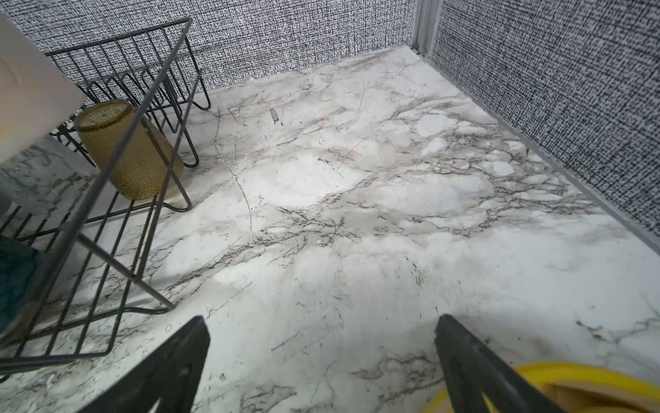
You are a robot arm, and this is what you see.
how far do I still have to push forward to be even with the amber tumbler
16.5 cm
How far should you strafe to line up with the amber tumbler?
21.1 cm left
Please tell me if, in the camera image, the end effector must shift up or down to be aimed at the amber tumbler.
up
